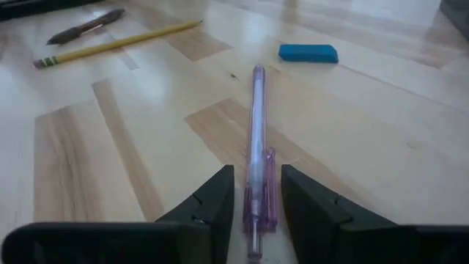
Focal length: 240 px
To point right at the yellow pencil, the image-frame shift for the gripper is up.
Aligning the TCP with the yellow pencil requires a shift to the left.
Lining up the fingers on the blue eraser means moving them 0.04m right and 0.05m up.
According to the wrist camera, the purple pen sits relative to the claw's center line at 0.01m down.
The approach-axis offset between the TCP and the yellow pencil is 0.14m.
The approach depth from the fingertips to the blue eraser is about 0.11m.
